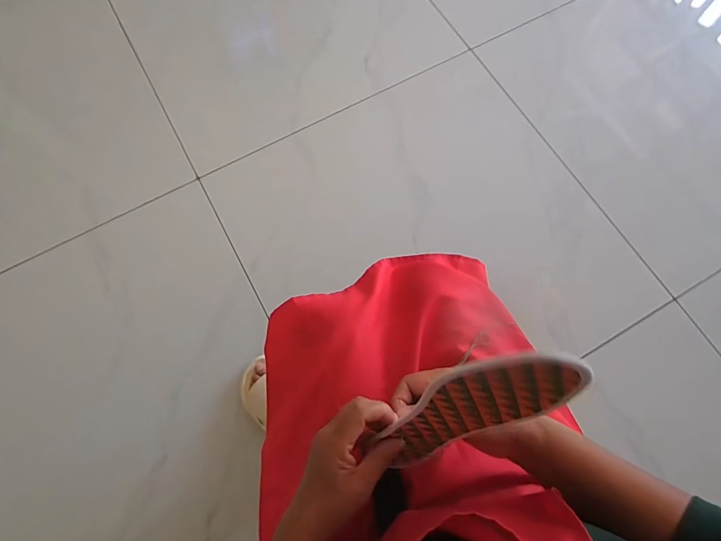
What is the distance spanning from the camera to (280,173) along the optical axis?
948mm

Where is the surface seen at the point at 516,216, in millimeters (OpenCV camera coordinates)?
(366, -127, 918)

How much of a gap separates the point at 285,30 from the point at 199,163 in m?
0.464

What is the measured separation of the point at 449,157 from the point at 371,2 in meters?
0.534

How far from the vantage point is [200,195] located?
3.094ft

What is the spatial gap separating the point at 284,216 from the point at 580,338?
760 mm

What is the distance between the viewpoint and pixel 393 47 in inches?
41.13

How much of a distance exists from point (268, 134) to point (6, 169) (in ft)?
2.484

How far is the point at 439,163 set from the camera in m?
0.947

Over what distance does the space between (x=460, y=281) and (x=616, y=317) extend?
25.44 inches

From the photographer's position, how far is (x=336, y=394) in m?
0.439

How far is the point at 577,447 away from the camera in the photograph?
32.4 cm

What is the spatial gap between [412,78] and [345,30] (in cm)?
24.9

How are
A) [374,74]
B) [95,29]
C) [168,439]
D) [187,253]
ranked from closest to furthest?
[168,439], [187,253], [374,74], [95,29]

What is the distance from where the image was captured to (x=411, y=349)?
45.0 centimetres

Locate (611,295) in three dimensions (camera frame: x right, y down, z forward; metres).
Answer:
(0.595, 0.060, 0.927)

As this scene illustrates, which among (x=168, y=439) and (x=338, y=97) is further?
(x=338, y=97)

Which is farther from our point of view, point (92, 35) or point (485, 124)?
point (92, 35)

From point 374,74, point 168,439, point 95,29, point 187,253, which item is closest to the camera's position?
point 168,439

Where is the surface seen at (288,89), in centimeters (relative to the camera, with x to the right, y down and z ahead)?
(-19.0, -47.6, 102.8)

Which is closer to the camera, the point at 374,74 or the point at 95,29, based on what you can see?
the point at 374,74

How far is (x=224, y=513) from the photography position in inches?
29.55

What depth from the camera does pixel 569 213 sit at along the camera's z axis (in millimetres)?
947
